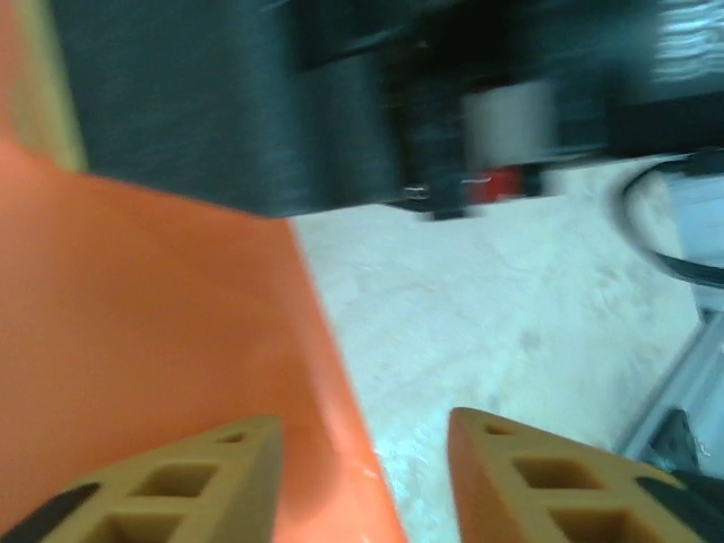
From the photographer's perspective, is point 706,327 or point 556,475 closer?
point 556,475

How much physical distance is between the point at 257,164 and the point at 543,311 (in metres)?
0.294

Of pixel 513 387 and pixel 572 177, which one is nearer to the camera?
pixel 513 387

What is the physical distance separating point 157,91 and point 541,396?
0.303m

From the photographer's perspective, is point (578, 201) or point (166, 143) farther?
point (578, 201)

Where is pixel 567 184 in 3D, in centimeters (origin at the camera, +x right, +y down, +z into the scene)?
(16.8, -6.7, 35.2)

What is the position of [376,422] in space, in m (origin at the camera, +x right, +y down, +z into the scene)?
(0.009, 0.075, 0.214)

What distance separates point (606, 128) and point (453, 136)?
24mm

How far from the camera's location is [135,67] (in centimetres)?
6.1

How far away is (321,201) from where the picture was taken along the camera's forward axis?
0.212 feet

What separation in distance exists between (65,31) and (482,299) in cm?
24.7

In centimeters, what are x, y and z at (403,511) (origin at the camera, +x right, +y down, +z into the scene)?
(2.3, 12.1, 21.7)

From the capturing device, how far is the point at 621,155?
7.4cm

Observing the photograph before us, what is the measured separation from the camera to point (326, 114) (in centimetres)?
6.2

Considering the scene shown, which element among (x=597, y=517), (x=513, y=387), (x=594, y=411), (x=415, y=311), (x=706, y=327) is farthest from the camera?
(x=706, y=327)

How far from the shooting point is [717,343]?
0.522 m

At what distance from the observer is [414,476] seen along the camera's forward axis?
22.5 centimetres

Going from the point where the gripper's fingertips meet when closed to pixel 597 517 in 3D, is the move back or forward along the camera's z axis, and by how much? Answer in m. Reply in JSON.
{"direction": "back", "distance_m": 0.035}

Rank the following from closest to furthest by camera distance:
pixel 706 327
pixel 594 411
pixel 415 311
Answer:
pixel 415 311, pixel 594 411, pixel 706 327

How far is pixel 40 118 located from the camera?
0.222 feet

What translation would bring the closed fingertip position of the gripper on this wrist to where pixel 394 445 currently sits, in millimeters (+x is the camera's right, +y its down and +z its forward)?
(18, 54, 125)

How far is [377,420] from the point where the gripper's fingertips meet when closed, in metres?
0.128

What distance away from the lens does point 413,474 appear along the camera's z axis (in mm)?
225

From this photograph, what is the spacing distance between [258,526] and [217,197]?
5.6 centimetres

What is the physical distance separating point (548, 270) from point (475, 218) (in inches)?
3.32

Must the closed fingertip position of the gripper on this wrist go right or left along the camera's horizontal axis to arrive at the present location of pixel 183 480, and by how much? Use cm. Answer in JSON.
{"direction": "left", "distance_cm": 3.0}

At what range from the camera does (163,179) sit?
0.065 metres
